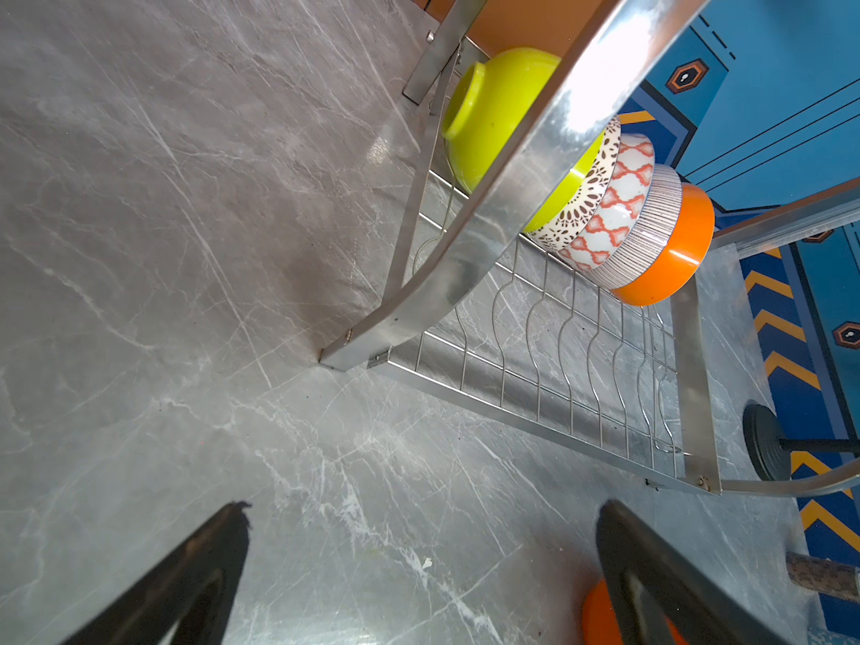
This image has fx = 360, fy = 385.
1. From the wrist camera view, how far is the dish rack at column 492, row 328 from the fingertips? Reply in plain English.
My estimate: 0.254 m.
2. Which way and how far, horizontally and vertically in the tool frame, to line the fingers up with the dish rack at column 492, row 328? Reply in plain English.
It's 0.062 m right and 0.074 m down in the gripper's frame.
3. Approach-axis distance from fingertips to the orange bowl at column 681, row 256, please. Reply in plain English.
Roughly 0.232 m ahead of the tips.
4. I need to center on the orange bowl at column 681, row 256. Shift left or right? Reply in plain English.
It's right for the orange bowl at column 681, row 256.
